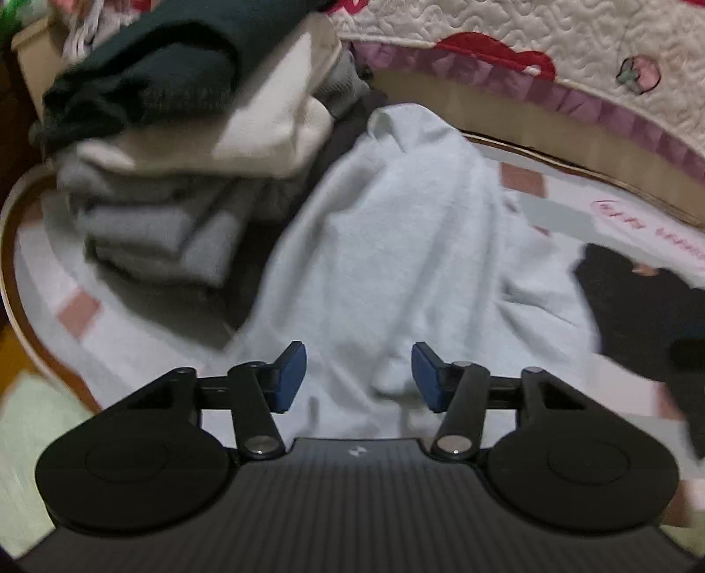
point (547,27) / point (491,88) distance (inches): 5.4
measured depth of point (547,27) (inches): 11.5
distance camera to point (491,88) (inches): 15.5
point (120,290)/point (485,203) closer to camera: point (485,203)
point (624,232)-point (320,220) closer to camera: point (320,220)
distance from camera to point (339,150) (inches): 11.3
